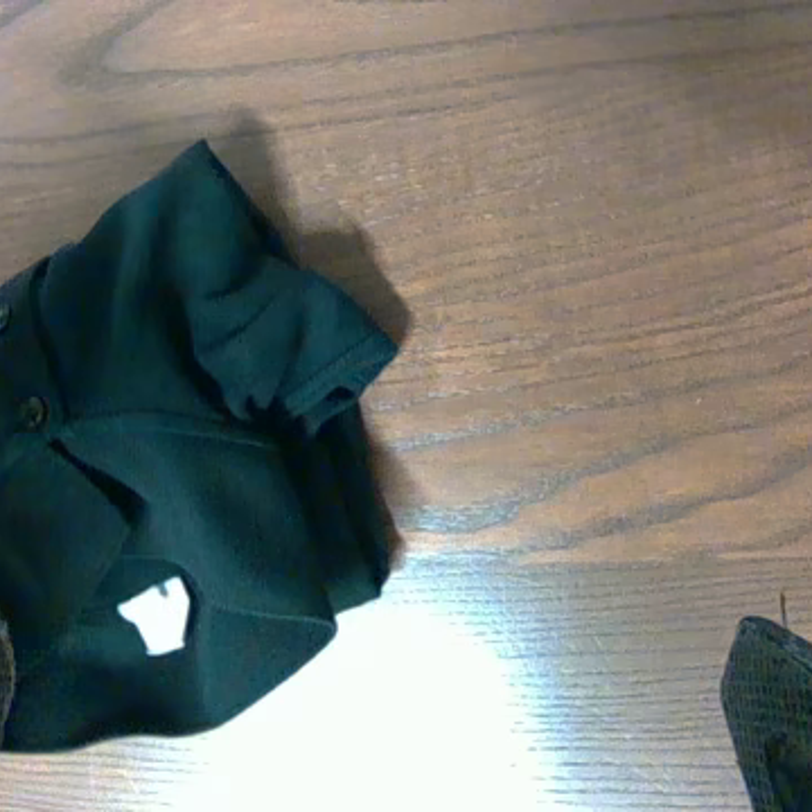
Query: The black garment at x=116, y=427 on the left side of the tool? Yes or no?
Result: yes
Query: Tell me whether the jaws would still fall short of the black garment at x=116, y=427 once pushed 10 centimetres along their axis. Yes or no?
Result: yes
